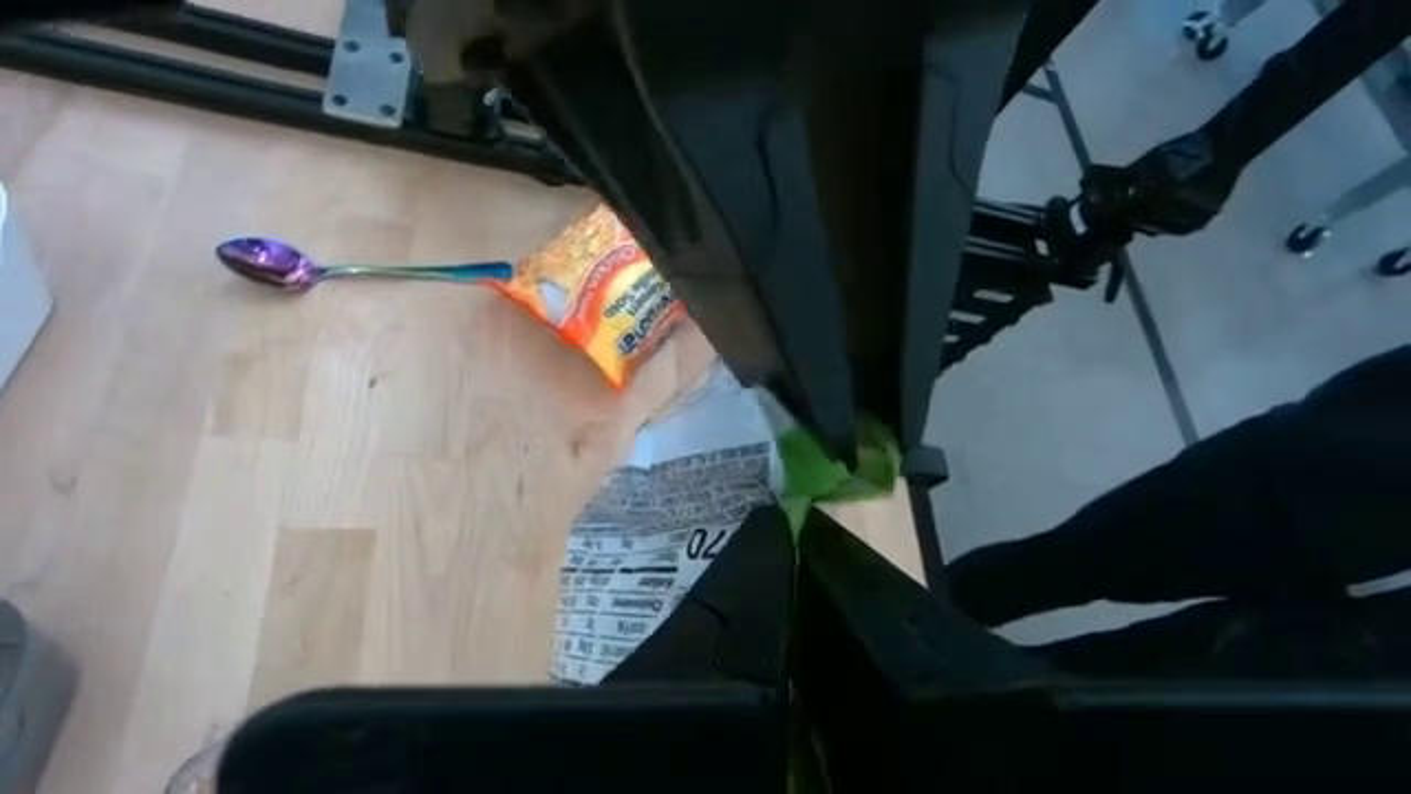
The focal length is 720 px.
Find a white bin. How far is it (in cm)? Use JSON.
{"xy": [27, 301], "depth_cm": 36.1}
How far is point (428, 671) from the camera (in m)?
0.38
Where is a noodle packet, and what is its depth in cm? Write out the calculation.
Location: (589, 285)
Edges: (548, 245), (660, 342)
Size in the image = √((660 - 548)² + (342 - 245)²) = 148 px
Physical size ≈ 10.1 cm
Depth = focal length × physical size / size in the image = 720 × 10.1 / 148 = 49.1 cm
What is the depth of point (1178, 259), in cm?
258.5
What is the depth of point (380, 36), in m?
0.52
